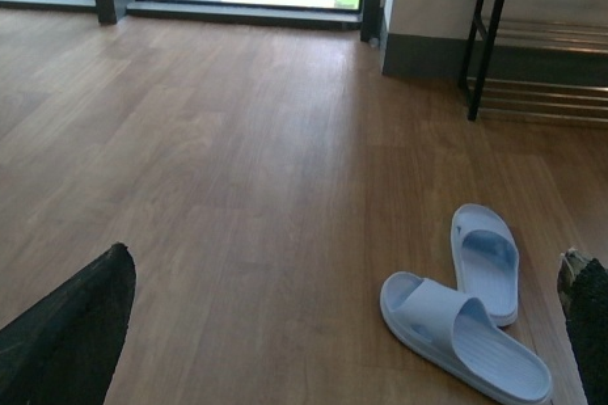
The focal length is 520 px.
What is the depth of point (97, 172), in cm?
102.4
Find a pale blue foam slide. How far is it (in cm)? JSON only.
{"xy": [442, 323], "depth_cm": 66.7}
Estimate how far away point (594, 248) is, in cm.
85.0
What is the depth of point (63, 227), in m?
0.885
